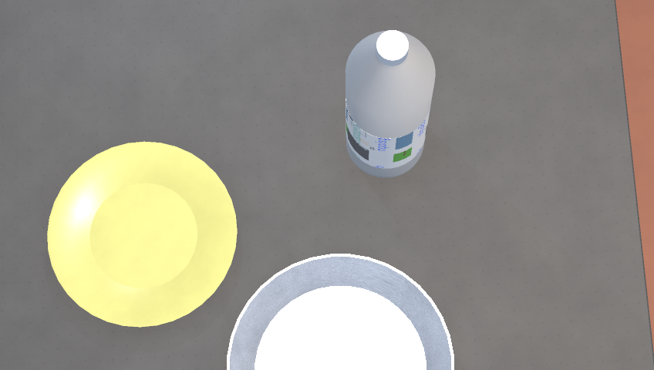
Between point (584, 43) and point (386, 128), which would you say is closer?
point (386, 128)

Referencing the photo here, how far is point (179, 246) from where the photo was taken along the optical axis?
165.0 cm

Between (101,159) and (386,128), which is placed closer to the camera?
(386,128)

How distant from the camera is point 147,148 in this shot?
1.668m

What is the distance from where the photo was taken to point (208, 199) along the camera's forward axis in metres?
1.655

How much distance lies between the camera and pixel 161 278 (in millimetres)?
1641

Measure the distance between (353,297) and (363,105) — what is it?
10.72 inches

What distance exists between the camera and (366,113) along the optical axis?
4.792 feet

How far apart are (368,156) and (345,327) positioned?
188 millimetres

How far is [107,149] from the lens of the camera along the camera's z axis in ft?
5.469

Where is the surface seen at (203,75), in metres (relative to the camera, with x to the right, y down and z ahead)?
(-0.140, -0.124, 1.704)

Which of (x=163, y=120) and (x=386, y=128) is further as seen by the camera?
(x=163, y=120)

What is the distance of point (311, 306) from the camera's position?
1631mm

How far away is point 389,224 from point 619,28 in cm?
103.2

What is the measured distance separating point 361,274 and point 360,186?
4.20 inches

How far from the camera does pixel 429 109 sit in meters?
1.516

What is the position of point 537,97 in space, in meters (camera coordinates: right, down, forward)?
(0.239, -0.099, 1.692)
